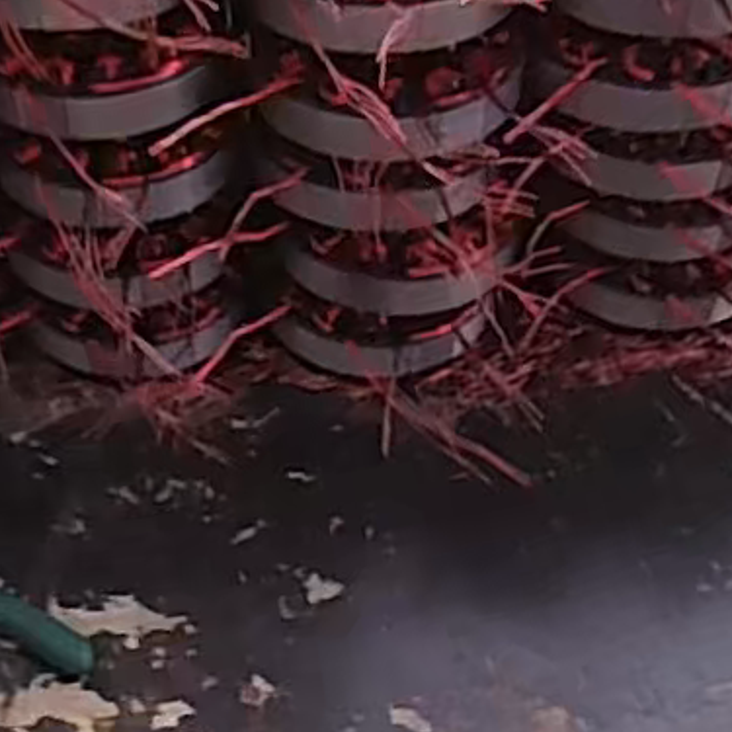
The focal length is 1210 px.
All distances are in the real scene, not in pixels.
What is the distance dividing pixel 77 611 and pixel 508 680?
13.6 centimetres

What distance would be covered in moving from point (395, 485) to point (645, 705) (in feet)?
0.35

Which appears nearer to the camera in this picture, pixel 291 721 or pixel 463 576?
pixel 291 721

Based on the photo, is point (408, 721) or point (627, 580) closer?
point (408, 721)

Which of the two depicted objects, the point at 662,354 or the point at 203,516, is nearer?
the point at 203,516

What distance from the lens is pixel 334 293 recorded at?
420 mm

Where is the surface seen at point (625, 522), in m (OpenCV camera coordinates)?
(0.087, 0.053, 0.422)

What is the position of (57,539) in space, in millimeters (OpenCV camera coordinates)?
(-104, 59, 401)

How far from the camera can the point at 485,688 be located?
378 millimetres

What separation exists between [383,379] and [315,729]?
0.12 metres

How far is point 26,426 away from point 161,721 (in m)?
0.12

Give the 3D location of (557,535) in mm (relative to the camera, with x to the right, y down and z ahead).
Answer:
(63, 57, 417)

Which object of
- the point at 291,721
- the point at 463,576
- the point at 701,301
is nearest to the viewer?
the point at 291,721

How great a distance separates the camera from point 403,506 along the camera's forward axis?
419 millimetres

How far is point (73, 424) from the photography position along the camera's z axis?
43.3 cm

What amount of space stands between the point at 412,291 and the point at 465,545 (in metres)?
0.09

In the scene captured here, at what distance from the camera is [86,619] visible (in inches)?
14.96

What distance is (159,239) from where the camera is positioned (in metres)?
0.41

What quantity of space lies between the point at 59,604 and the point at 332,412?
0.12 m

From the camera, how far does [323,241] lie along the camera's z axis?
414mm

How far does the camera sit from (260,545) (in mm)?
404

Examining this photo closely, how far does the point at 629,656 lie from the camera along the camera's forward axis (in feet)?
1.28

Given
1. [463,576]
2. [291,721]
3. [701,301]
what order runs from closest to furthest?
[291,721] < [463,576] < [701,301]
